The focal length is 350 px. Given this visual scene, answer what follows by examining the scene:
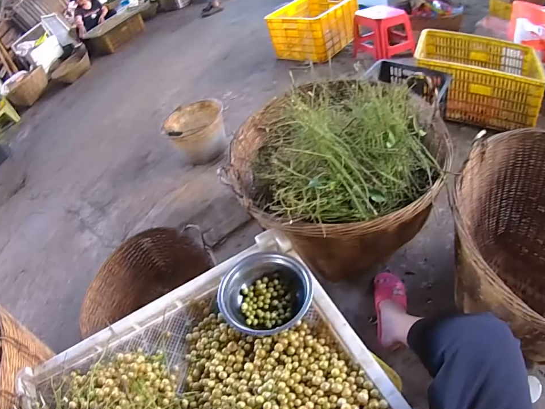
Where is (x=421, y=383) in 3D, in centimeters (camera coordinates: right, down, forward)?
(39.6, 46.8, 78.2)

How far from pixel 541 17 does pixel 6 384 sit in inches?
106.72

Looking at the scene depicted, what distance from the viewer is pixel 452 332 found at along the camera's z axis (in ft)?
1.738

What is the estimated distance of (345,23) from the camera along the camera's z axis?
202.0cm

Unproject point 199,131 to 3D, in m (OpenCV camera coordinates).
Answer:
(-0.312, -0.319, 1.476)

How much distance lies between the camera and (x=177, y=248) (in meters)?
1.174

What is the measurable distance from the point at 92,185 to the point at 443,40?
2.051 metres

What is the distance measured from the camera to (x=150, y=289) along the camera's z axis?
3.944 ft

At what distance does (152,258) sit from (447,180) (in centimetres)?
98.4

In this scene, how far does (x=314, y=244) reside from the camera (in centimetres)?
81.3

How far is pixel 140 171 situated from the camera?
1722mm

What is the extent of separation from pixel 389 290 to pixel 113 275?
0.905 m

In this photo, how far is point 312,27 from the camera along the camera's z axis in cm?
183.0

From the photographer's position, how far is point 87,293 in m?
1.064

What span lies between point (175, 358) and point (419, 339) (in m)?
0.532

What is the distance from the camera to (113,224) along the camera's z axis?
1514 millimetres

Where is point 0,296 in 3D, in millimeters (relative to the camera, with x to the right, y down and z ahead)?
(-1534, 481, 1484)
